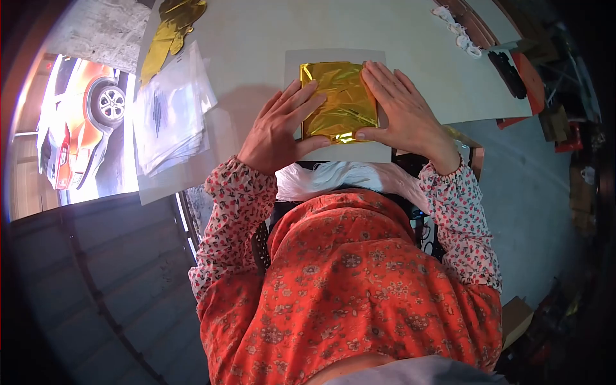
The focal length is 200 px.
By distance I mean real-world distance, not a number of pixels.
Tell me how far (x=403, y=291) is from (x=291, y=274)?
5.88 inches

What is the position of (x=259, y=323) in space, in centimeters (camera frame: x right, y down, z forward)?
(-6.4, 16.2, 19.5)

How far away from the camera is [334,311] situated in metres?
0.201

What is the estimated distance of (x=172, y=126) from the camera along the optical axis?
0.310 meters

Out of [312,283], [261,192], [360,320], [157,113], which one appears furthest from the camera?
[157,113]

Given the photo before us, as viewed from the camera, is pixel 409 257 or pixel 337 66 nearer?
pixel 409 257

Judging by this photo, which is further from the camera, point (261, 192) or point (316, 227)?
point (316, 227)

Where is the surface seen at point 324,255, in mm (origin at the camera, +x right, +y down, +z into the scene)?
(19, 93, 273)

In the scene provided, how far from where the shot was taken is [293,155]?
0.865 feet

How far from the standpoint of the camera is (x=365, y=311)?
190 millimetres

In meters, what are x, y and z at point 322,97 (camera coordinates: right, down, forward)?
(0.016, -0.137, 0.265)

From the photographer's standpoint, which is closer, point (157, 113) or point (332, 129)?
point (332, 129)

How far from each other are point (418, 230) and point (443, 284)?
1.303ft

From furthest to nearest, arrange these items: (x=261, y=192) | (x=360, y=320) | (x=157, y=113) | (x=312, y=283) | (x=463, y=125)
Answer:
(x=463, y=125)
(x=157, y=113)
(x=261, y=192)
(x=312, y=283)
(x=360, y=320)

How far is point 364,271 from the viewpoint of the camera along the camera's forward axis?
238mm

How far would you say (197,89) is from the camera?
294 mm

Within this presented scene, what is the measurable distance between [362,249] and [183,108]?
0.409 meters

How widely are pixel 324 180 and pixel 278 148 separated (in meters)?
0.250

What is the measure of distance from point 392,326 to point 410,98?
0.298m

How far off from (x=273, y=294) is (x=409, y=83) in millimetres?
364

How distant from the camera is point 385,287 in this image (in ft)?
0.706

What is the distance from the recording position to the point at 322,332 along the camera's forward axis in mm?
175

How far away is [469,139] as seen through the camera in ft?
2.773
